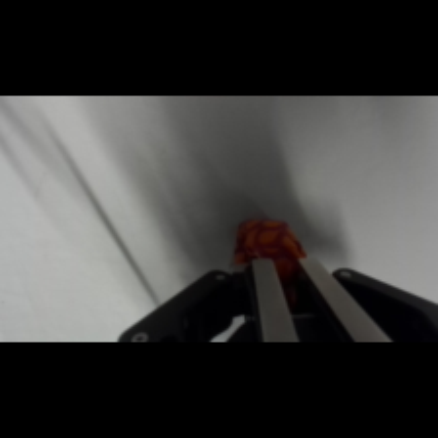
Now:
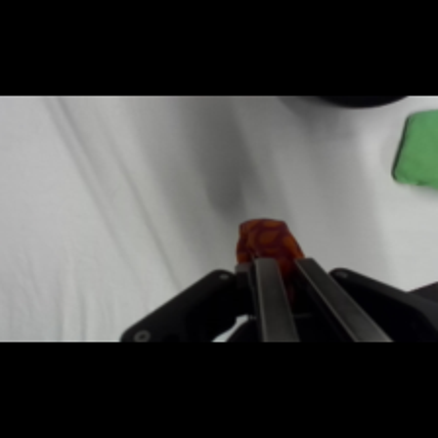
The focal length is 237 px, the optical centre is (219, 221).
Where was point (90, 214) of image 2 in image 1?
[4, 227]
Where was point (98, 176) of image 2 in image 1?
[4, 159]
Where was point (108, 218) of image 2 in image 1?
[35, 232]
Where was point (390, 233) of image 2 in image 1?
out of view
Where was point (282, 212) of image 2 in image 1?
[348, 200]
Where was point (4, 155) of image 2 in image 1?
out of view
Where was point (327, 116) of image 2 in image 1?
out of view
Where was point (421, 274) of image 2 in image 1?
out of view
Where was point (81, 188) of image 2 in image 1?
out of view
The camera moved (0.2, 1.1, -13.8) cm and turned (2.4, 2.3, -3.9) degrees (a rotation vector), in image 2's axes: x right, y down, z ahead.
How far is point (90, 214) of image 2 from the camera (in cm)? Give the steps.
In image 1: (4, 227)
Lens distortion: small
Corrected for the turn = (4, 227) rotated by (-2.4, -2.3, 3.9) degrees = (-14, 222)
Disparity in x = -14 − 90 = -104 px
Pixels from centre = -14 − 219 = -233 px
Depth = (focal length × move right − pixels from centre × move ahead) / disparity = (237 × 0.2 − (-233) × (-13.8)) / (-104) = (47.4 − 3215.4) / (-104) = -3168 / (-104) = 30.5 cm
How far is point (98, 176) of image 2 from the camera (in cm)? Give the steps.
In image 1: (4, 159)
Lens distortion: small
Corrected for the turn = (4, 159) rotated by (-2.4, -2.3, 3.9) degrees = (-7, 152)
Disparity in x = -7 − 98 = -105 px
Pixels from centre = -7 − 219 = -226 px
Depth = (focal length × move right − pixels from centre × move ahead) / disparity = (237 × 0.2 − (-226) × (-13.8)) / (-105) = (47.4 − 3118.8) / (-105) = -3071.4 / (-105) = 29.3 cm
